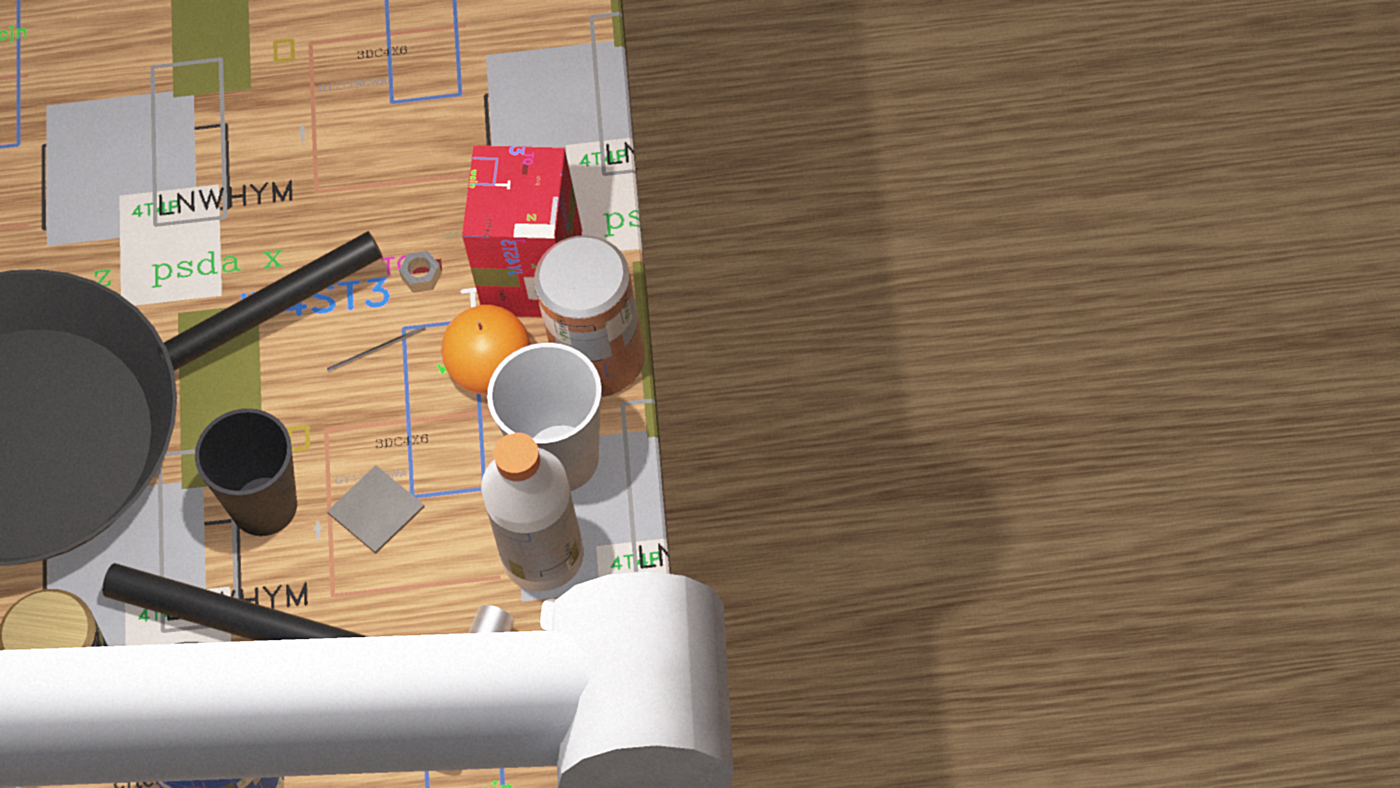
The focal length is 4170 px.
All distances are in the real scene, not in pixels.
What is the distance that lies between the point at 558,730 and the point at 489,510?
16.01 inches

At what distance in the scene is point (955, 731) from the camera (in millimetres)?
3604

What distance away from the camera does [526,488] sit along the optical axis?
2.80 meters

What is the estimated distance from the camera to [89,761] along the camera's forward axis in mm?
2423

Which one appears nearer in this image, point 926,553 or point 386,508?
point 386,508

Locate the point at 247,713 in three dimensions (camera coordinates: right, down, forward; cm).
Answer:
(-26.3, 18.5, 242.2)

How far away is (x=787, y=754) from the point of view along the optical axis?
3607mm

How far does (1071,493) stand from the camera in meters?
3.71

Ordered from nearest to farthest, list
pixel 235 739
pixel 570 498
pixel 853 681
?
pixel 235 739, pixel 570 498, pixel 853 681

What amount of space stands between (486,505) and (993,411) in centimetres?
101.4

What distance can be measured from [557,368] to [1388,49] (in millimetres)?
1278

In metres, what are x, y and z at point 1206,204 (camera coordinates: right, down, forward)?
(0.466, -0.174, 3.837)

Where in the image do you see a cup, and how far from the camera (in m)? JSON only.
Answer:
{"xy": [250, 469], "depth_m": 2.952}

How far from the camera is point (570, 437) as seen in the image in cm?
285.4

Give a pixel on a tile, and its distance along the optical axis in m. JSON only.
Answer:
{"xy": [375, 509], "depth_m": 2.943}

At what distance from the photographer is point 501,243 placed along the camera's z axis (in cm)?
292.2

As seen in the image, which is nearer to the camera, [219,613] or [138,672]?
[138,672]

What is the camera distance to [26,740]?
2414mm

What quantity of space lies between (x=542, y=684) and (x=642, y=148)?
1535 mm
